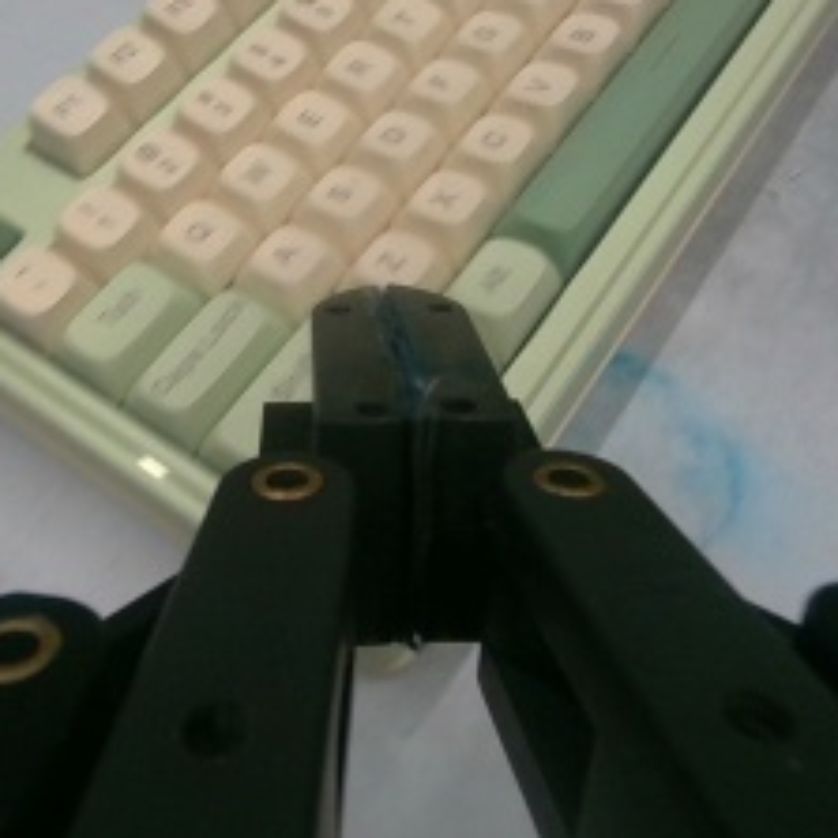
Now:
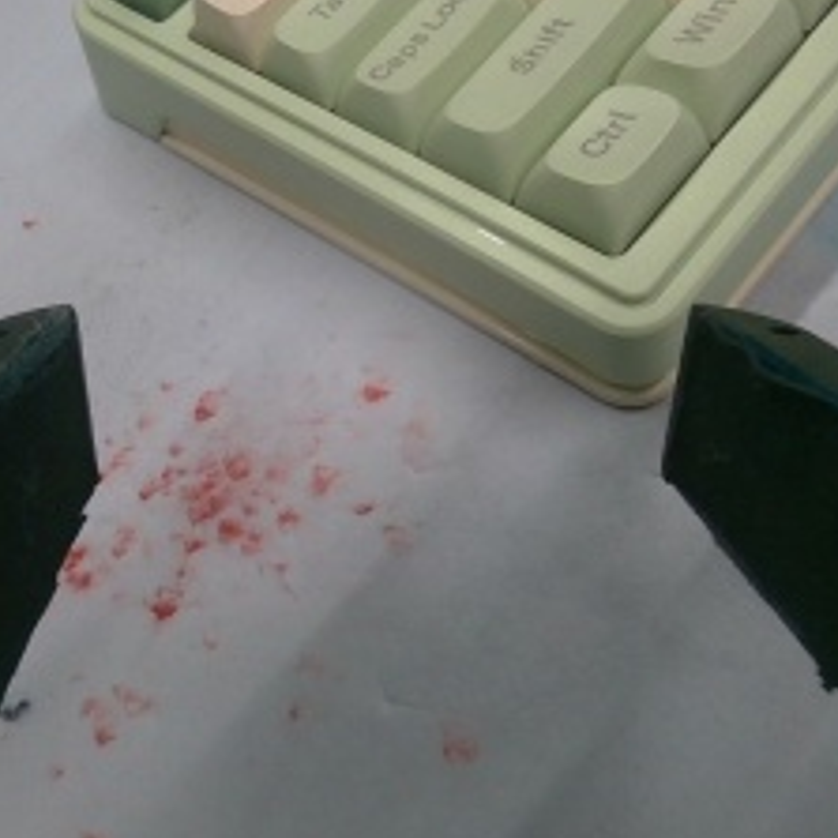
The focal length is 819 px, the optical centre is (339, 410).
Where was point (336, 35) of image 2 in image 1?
[121, 345]
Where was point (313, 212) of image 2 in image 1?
[105, 478]
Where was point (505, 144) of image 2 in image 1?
hidden
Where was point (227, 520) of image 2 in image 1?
hidden
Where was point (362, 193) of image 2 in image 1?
[147, 490]
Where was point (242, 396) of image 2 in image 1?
hidden
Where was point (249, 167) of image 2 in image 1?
[43, 431]
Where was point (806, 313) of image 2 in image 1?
hidden
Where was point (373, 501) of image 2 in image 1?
hidden
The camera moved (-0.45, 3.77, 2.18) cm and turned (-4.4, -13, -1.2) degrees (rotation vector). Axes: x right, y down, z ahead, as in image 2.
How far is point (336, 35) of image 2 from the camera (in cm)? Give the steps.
Same point in image 1: (121, 345)
Lens distortion: small
Corrected for the turn = (121, 345) rotated by (4.4, 13, 1.2) degrees = (313, 282)
Shift in y = 282 - 35 = 247 px
Pixels from centre = 282 - 410 = -128 px
Depth = (focal length × move down - pixels from centre × move ahead) / shift = (819 × 3.77 - (-128) × 2.18) / 247 = (3087.63 - (-279.04)) / 247 = 3366.67 / 247 = 13.6 cm
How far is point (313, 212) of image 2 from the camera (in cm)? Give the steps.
Same point in image 1: (105, 478)
Lens distortion: small
Corrected for the turn = (105, 478) rotated by (4.4, 13, 1.2) degrees = (297, 411)
Shift in y = 411 - 212 = 199 px
Pixels from centre = 411 - 410 = 1 px
Depth = (focal length × move down - pixels from centre × move ahead) / shift = (819 × 3.77 - 1 × 2.18) / 199 = (3087.63 - 2.18) / 199 = 3085.45 / 199 = 15.5 cm
